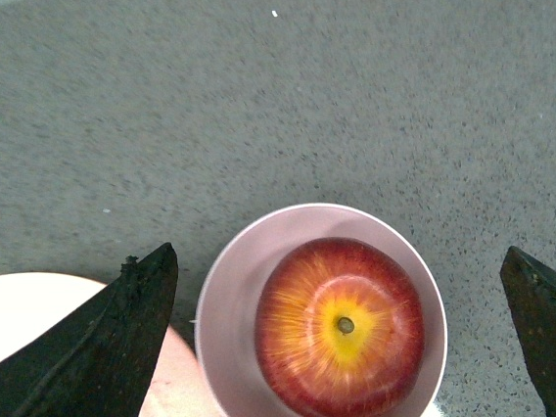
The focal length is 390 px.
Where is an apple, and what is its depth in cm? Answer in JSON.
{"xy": [340, 338], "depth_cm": 15.8}
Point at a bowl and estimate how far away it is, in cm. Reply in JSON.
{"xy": [246, 262], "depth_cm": 21.2}
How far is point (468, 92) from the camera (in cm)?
31.4
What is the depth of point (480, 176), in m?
0.279
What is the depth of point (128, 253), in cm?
24.2
